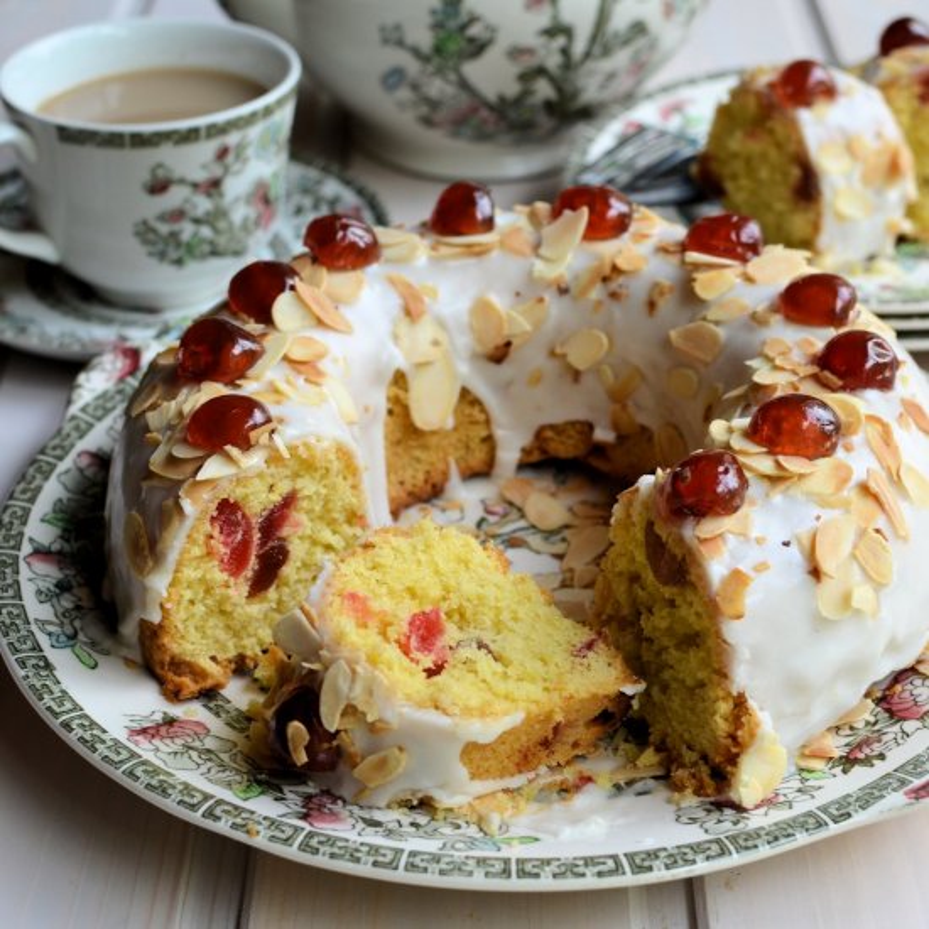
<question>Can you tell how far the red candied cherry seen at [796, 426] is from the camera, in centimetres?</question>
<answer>51.6 centimetres</answer>
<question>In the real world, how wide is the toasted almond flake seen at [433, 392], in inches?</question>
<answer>0.5 inches</answer>
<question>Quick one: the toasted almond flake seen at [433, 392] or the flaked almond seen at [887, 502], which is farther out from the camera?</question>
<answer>The toasted almond flake</answer>
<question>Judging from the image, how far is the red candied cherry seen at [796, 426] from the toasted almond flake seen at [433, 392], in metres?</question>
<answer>0.118 metres</answer>
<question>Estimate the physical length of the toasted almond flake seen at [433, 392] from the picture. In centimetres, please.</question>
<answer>2.0 centimetres</answer>
